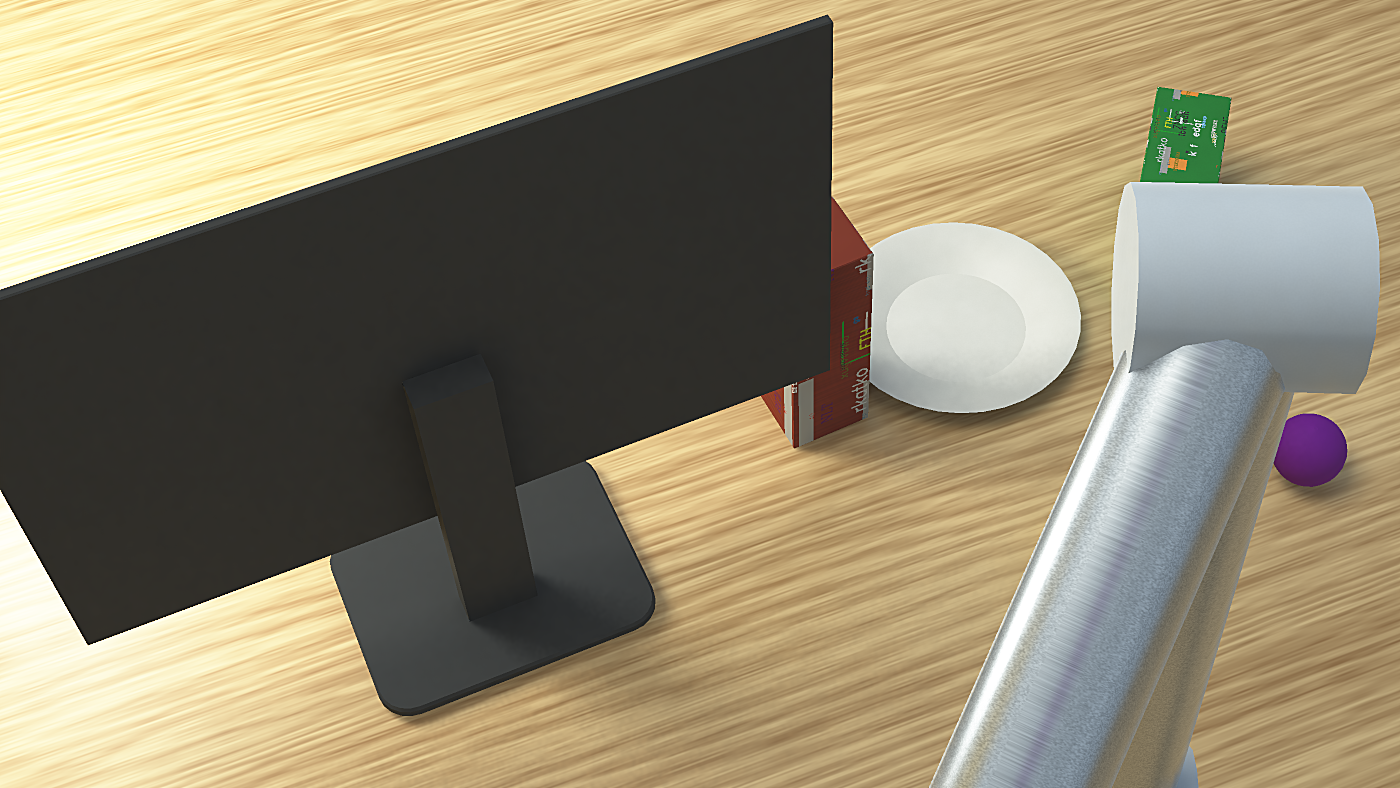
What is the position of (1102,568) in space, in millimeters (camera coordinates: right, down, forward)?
(162, 70, 826)

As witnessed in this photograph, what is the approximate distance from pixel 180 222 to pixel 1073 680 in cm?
120.1

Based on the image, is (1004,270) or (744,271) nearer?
(744,271)

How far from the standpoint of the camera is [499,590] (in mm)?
1532

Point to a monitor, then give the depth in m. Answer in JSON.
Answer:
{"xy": [430, 369], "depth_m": 1.351}

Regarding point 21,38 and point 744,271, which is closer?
point 744,271

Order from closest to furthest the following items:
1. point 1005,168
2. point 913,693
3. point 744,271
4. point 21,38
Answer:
point 744,271 < point 913,693 < point 1005,168 < point 21,38

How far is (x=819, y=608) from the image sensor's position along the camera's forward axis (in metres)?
1.552

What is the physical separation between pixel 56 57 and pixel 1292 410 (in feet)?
3.871

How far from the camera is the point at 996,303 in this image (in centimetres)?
171.7

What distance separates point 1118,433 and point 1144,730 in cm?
31.5

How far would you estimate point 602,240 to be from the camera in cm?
132.4

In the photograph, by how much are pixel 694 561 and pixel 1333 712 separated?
0.483m

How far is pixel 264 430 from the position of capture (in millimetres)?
1329

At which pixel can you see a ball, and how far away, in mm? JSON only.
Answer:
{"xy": [1310, 450], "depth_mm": 1557}

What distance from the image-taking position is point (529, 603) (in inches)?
61.20

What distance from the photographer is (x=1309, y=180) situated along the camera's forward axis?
1.789m

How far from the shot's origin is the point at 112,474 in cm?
130.1

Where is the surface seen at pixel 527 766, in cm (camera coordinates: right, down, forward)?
(-12.5, 27.0, 148.4)
